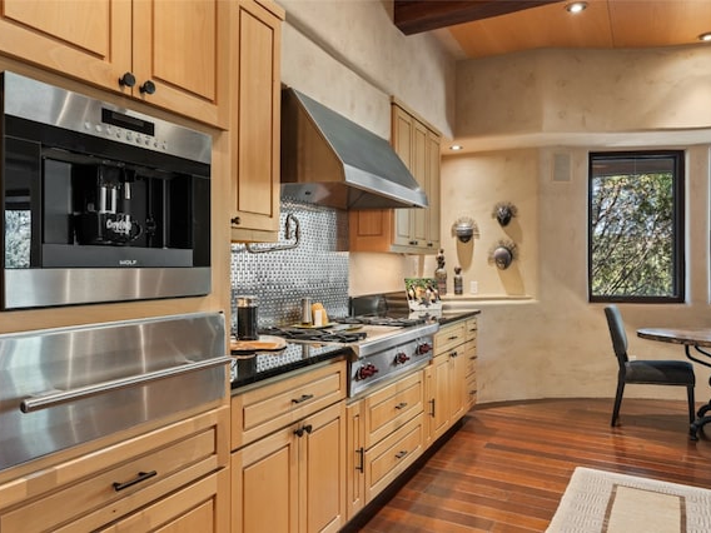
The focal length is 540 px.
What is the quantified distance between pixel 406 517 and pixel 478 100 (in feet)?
12.7

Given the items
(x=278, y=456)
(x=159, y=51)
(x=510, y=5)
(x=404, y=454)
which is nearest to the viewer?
(x=159, y=51)

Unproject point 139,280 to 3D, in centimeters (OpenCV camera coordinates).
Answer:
(-55, 4, 136)

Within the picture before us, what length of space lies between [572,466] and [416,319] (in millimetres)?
1371

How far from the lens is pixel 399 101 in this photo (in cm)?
396

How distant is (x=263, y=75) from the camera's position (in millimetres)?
2323

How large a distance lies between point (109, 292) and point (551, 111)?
15.2ft

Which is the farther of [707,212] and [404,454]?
[707,212]

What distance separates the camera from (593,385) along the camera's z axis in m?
5.39

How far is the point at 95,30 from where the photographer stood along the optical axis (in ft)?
4.05

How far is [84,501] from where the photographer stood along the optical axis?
119cm

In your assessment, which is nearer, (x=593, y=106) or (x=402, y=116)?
(x=402, y=116)

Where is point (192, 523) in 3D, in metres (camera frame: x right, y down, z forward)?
(-0.45, 0.71, 1.49)

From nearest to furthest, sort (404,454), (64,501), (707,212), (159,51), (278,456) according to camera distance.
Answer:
(64,501), (159,51), (278,456), (404,454), (707,212)

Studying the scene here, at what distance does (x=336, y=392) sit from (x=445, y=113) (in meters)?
3.42

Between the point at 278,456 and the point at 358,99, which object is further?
the point at 358,99

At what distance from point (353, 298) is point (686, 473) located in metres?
2.37

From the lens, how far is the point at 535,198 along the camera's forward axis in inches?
215

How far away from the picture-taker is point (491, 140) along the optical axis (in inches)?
208

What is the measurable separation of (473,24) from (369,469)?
11.8ft

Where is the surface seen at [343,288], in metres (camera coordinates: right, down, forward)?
(-0.08, 0.15, 3.74)

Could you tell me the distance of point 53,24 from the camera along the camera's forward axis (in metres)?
1.14

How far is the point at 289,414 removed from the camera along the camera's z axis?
198cm
